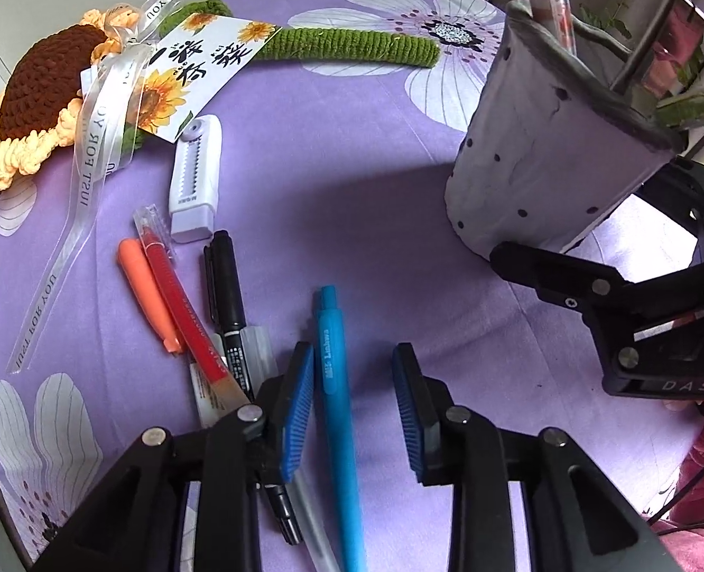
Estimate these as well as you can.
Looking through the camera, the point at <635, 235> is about 5.7 inches away.
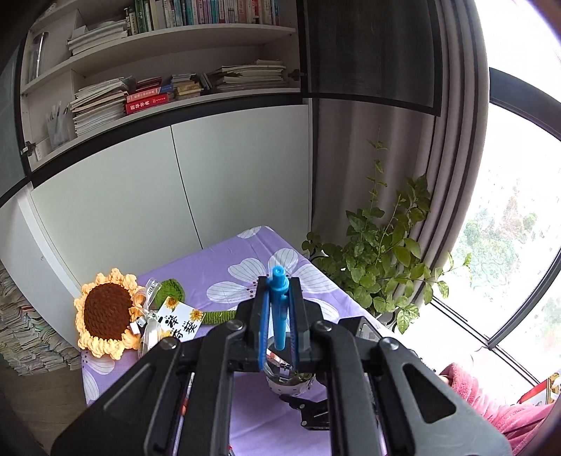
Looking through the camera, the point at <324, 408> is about 7.4 inches away.
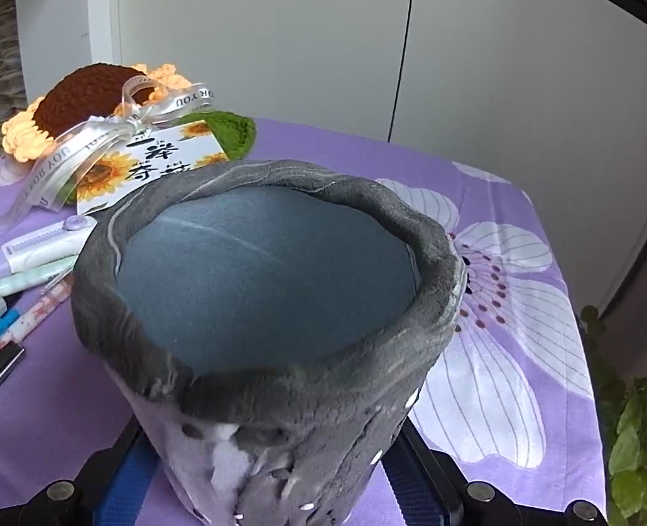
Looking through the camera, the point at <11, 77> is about 26.8 inches away.
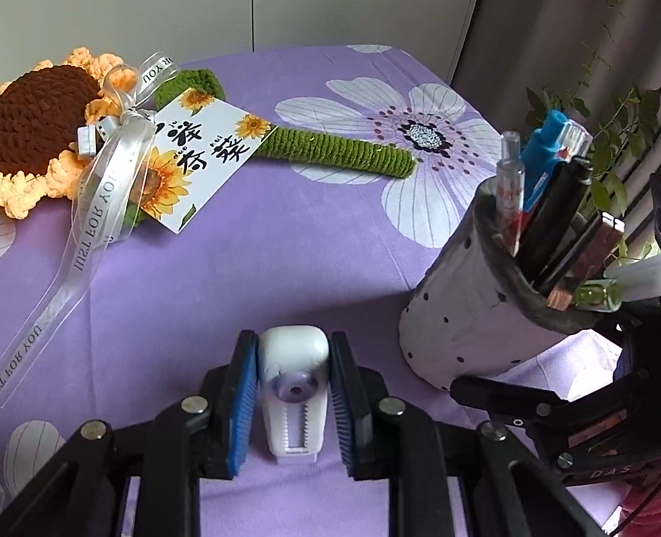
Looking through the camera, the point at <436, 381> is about 6.6 inches away.
